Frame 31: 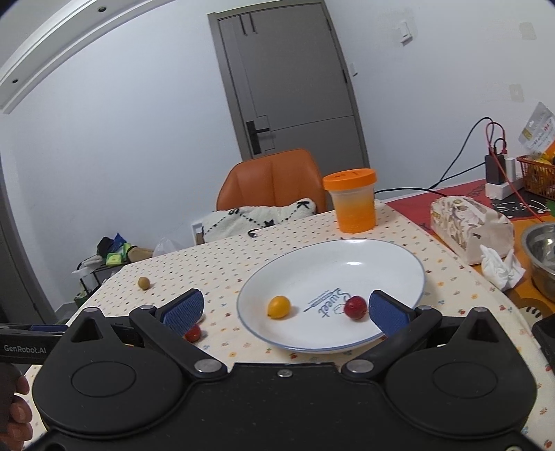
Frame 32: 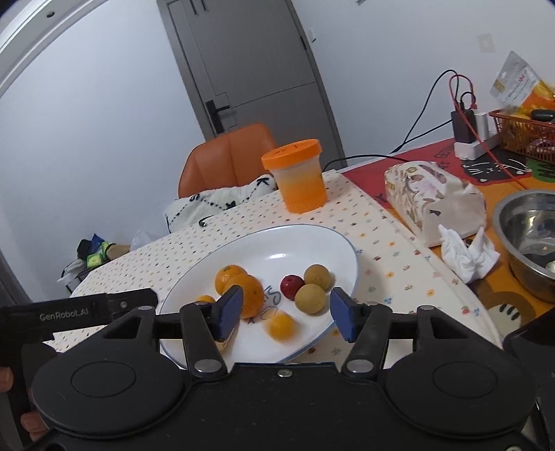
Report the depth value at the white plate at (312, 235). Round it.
11 in.

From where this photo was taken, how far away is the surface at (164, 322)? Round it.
3 in.

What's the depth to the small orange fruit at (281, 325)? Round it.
8 in.

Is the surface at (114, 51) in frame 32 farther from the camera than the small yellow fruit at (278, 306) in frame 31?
Yes.

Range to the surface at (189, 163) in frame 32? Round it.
40 in.

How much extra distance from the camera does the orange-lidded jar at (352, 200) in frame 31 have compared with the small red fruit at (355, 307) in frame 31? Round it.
8 in.

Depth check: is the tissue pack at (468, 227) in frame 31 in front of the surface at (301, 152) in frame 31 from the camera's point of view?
Yes.

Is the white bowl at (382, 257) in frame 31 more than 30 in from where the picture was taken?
No.

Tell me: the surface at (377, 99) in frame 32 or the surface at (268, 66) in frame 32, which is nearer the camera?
The surface at (377, 99) in frame 32.

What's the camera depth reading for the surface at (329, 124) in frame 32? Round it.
68 in.

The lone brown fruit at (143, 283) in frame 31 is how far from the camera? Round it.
18 in.

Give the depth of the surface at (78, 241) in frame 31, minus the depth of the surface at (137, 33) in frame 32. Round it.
23 in.

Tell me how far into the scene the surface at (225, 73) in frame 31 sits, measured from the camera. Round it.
61 in.

